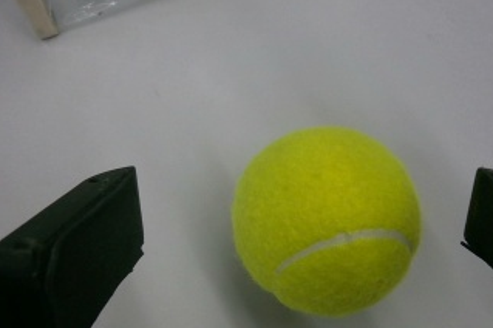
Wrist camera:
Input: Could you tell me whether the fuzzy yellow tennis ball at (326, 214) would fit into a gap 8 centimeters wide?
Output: Yes
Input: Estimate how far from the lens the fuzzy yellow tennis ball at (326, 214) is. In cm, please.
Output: Approximately 9.2 centimeters.
